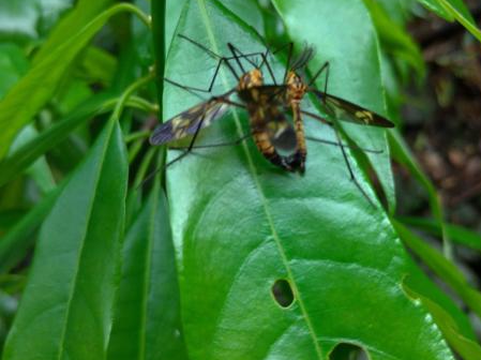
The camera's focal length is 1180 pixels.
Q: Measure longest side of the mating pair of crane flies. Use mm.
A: 41
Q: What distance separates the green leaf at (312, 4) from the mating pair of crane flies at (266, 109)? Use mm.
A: 27
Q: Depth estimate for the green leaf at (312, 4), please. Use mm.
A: 224
